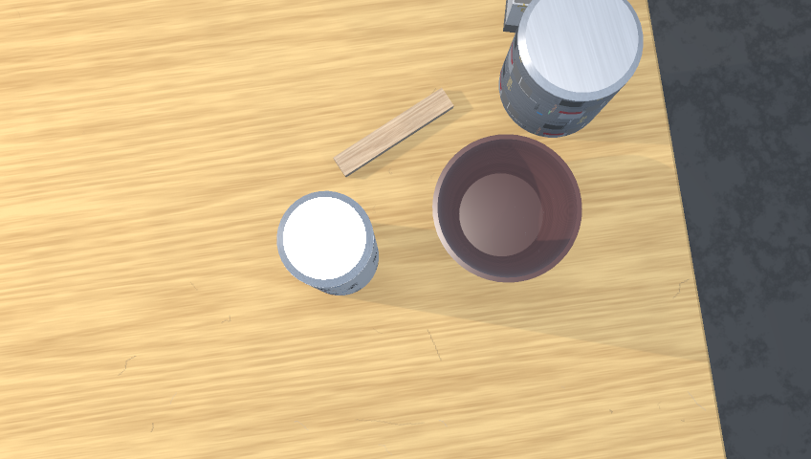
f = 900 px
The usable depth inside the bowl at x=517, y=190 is 36 mm.
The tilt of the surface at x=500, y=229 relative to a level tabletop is 0 degrees.
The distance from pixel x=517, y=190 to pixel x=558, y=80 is 114 mm.
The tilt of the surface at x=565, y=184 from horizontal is 70 degrees.
